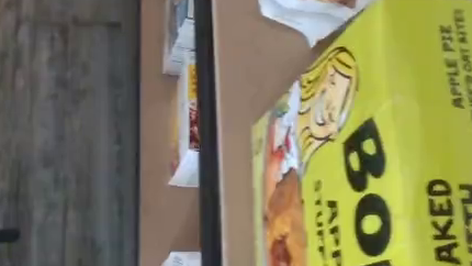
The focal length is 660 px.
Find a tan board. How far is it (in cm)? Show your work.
Location: (234, 2)
Endpoints: (214, 47), (306, 43)
Size in pixels = √((306 − 214)² + (47 − 43)²) = 92 px
Physical size ≈ 5.3 cm
Depth = focal length × physical size / size in pixels = 660 × 5.3 / 92 = 38.0 cm
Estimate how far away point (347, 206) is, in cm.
21.8
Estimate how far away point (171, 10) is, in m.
0.988
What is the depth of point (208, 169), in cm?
37.1
